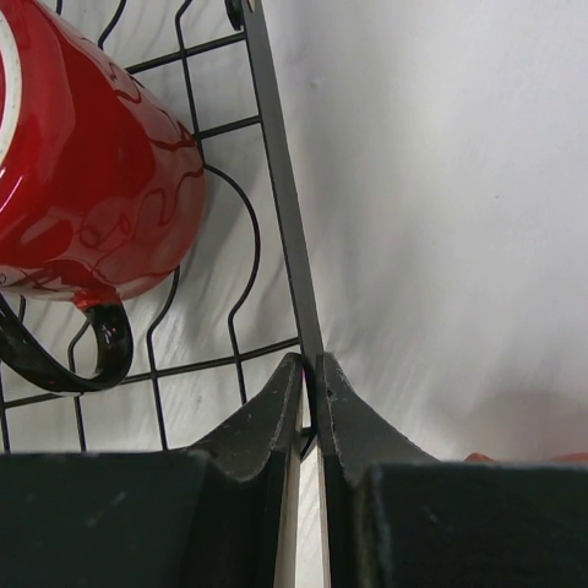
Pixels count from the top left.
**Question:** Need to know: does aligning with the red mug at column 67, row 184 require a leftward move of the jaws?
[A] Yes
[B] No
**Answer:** A

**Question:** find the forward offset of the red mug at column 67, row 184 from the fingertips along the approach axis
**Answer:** 19 millimetres

